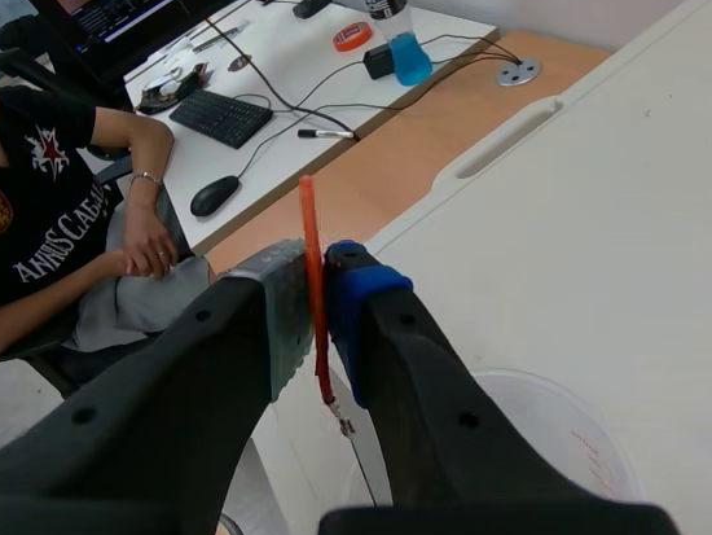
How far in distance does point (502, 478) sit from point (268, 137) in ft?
3.300

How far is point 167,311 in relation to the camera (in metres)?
1.087

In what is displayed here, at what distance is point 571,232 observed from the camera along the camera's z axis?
312 millimetres

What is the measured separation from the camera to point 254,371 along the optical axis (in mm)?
99

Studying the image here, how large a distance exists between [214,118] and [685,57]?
3.244ft

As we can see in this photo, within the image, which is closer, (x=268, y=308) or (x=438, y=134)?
(x=268, y=308)

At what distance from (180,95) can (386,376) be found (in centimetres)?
143.8

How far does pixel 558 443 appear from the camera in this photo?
24.1 centimetres

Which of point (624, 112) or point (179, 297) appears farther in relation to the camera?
point (179, 297)

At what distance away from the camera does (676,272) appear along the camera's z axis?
0.879 ft

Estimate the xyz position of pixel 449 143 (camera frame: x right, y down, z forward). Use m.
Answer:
(0.144, -0.192, 0.770)

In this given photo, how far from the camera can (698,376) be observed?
0.765 feet

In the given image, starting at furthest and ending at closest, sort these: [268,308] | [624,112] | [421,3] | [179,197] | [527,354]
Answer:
[421,3]
[179,197]
[624,112]
[527,354]
[268,308]

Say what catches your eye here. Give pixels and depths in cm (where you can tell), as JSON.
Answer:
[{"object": "white table", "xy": [620, 174], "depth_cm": 32.3}, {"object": "orange handle", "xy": [307, 215]}]

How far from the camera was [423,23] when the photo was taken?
103.6 centimetres

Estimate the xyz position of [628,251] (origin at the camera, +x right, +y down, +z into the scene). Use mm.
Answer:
(158, -9, 288)

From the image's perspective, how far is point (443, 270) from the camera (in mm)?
336

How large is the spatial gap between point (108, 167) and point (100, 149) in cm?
6.8
